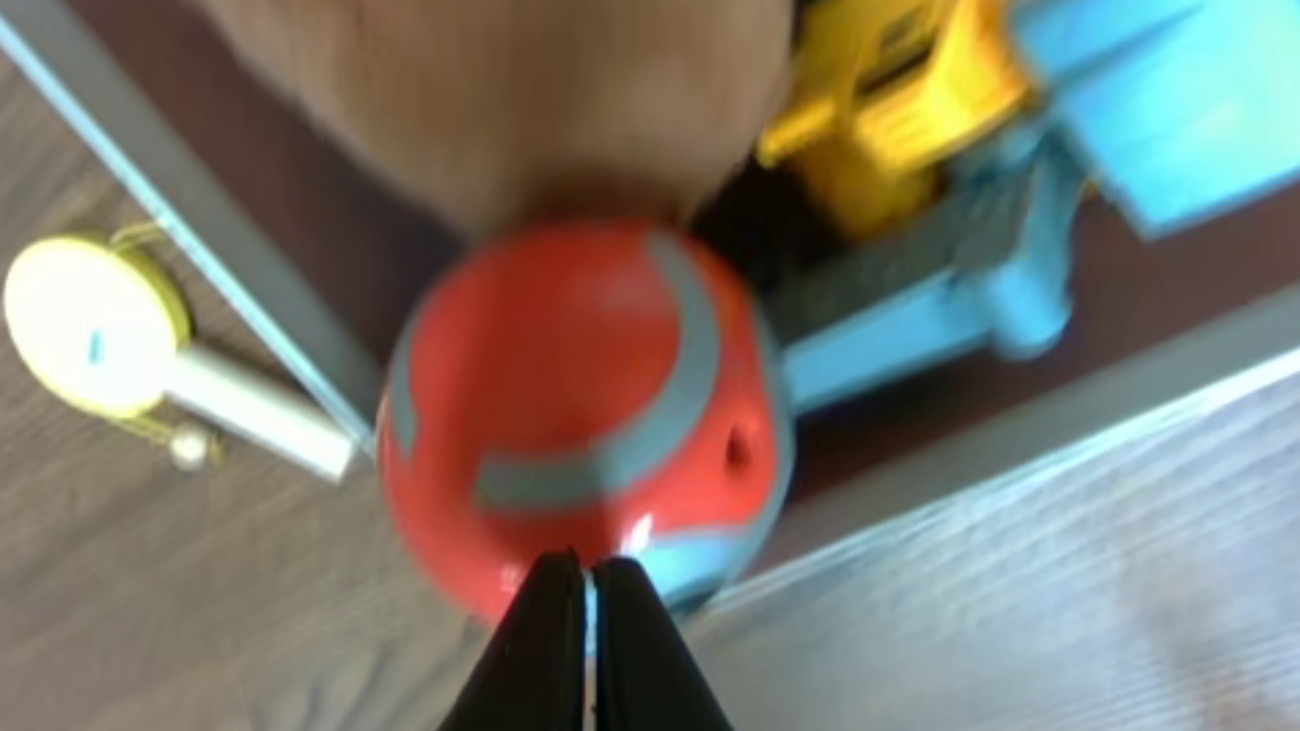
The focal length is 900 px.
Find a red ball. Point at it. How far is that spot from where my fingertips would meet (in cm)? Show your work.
Where the fingertips would meet: pixel (586, 589), depth ≈ 9.5 cm
Red ball: pixel (584, 410), depth ≈ 11.3 cm
Forward = object depth - fingertip depth = 11.3 - 9.5 = 1.8 cm
Right of the fingertips ≈ 0.0 cm
Down from the fingertips ≈ -1.6 cm
Total distance = √(forward² + right² + down²) = √(1.8² + 0.0² + (-1.6)²) = 2.4 cm
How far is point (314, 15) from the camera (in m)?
0.118
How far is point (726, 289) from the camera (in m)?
0.126
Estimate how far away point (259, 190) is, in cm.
14.2
